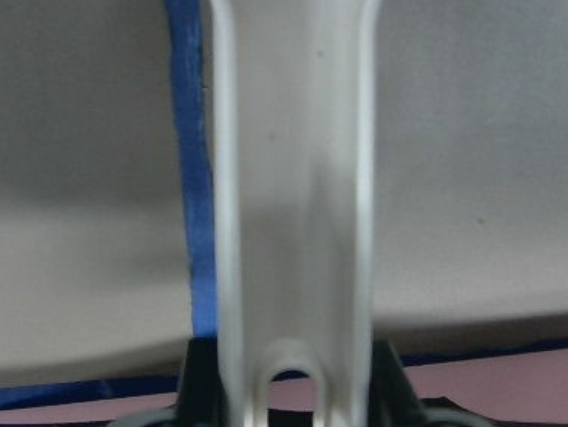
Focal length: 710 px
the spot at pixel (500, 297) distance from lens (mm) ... 266
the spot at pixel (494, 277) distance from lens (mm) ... 263
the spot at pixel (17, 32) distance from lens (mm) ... 208
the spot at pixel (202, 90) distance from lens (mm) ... 222
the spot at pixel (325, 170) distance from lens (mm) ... 140
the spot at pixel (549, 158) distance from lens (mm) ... 246
